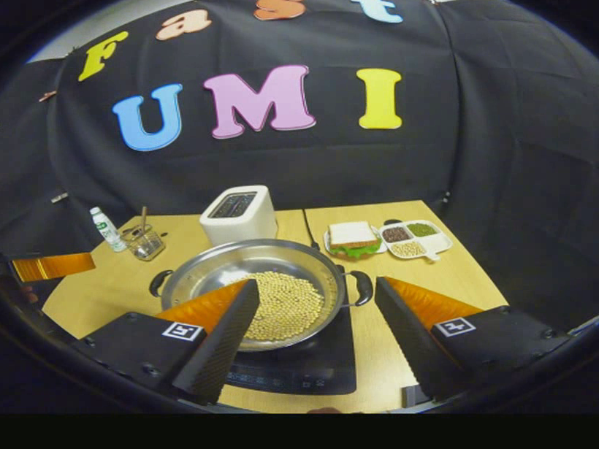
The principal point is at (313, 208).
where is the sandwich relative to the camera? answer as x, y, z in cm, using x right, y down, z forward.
[8.1, 7.1, 44.4]
